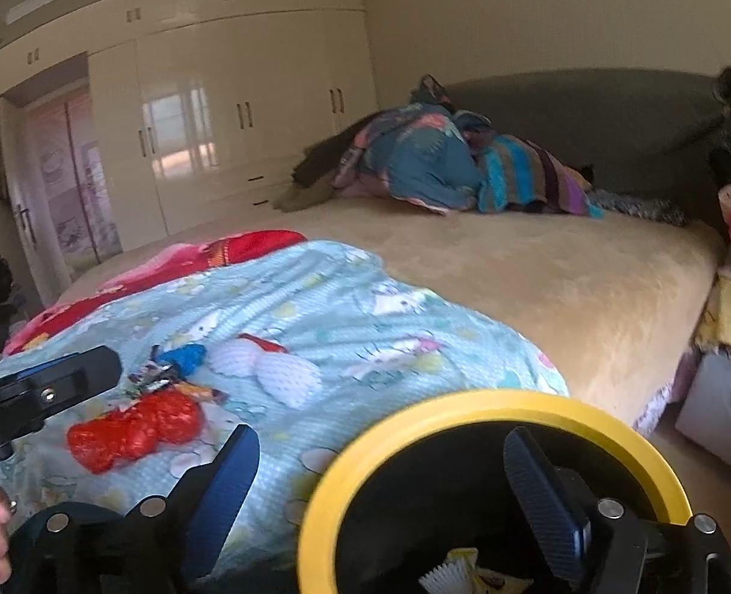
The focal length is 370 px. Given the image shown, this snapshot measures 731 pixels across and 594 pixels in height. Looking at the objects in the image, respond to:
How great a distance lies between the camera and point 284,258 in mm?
764

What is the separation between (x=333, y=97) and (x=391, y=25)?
81.8 cm

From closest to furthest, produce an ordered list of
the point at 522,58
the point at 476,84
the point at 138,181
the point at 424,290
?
the point at 424,290
the point at 522,58
the point at 476,84
the point at 138,181

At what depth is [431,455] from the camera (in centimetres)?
28.0

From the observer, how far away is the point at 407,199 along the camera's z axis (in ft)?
3.63

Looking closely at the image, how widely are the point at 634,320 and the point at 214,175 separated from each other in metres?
2.88

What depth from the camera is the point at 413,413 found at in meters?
0.29

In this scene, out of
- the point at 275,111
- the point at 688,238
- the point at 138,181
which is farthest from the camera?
the point at 275,111

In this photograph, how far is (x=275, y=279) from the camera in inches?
26.76

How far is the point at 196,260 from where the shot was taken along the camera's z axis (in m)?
0.92

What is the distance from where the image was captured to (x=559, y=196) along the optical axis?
99.8 cm

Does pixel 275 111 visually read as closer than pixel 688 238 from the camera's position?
No

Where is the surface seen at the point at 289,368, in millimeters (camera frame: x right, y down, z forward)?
(-76, 69, 355)

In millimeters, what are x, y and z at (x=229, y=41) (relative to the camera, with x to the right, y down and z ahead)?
(-1099, -2081, 2290)

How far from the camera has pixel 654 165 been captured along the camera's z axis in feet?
3.33

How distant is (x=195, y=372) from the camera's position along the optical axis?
0.42 m

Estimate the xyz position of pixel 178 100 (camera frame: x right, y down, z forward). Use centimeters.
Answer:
(-143.6, -155.1, 228.9)

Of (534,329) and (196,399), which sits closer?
(196,399)

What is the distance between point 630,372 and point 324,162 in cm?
156.2

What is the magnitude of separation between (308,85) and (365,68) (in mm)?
565

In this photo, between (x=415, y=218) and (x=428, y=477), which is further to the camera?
(x=415, y=218)

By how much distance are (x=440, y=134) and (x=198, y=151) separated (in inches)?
85.51

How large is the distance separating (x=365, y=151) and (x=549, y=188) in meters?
0.81
